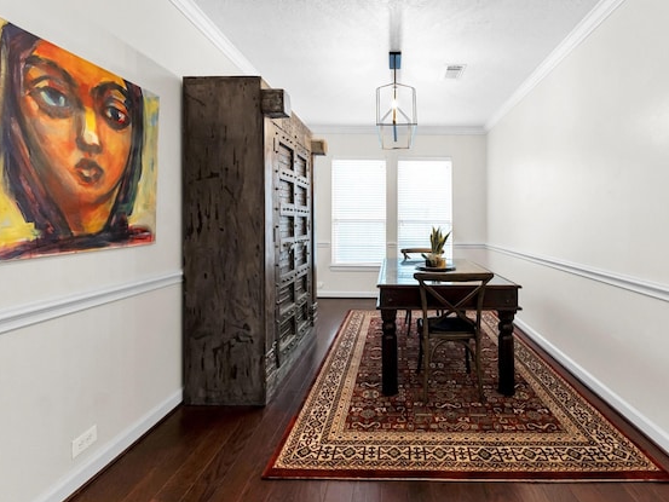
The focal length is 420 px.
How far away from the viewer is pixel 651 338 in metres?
2.36

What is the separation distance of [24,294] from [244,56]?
303 cm

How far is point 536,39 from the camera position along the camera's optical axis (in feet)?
11.4

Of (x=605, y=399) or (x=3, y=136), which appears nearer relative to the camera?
(x=3, y=136)

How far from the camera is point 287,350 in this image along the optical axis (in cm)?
348

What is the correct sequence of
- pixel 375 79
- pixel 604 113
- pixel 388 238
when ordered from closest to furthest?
pixel 604 113, pixel 375 79, pixel 388 238

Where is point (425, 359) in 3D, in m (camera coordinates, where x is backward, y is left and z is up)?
(-2.85, -0.61, -0.74)

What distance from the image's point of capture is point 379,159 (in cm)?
676

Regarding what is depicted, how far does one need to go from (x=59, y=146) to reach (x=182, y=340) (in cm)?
149

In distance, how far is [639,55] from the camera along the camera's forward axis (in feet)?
8.09

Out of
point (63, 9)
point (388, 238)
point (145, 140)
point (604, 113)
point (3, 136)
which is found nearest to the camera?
point (3, 136)

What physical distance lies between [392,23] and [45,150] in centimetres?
257

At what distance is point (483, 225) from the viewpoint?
263 inches

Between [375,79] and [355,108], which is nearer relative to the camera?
[375,79]

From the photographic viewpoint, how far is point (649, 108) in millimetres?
2377

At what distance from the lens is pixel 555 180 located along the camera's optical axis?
374 cm

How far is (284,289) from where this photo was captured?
3455 millimetres

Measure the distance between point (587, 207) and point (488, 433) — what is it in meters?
1.85

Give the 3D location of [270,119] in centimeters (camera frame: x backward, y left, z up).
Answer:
(-292, 44, 91)

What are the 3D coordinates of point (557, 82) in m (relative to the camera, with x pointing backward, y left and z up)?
(-3.76, -2.00, 1.51)

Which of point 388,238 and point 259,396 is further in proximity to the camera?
point 388,238

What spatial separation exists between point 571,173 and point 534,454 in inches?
89.6

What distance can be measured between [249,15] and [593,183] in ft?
9.21
